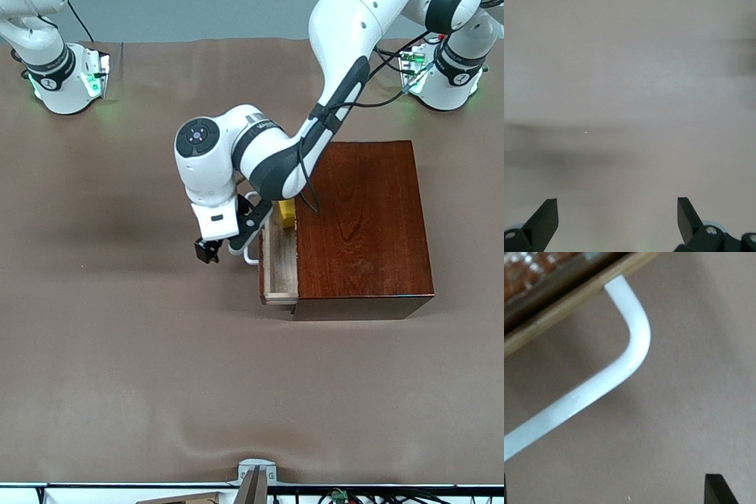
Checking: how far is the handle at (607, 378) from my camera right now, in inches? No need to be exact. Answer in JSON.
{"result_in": 5}
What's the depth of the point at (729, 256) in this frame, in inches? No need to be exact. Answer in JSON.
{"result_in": 10}
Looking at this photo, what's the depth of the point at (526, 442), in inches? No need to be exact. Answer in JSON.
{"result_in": 5}
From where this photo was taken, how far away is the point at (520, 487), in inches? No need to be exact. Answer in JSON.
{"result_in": 11}
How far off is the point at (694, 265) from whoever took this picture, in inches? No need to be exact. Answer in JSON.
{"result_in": 10}
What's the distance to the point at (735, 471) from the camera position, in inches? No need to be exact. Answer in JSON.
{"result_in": 11}
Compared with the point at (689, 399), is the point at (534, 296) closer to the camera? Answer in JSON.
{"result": true}
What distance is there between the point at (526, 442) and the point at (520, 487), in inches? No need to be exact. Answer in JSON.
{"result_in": 6}
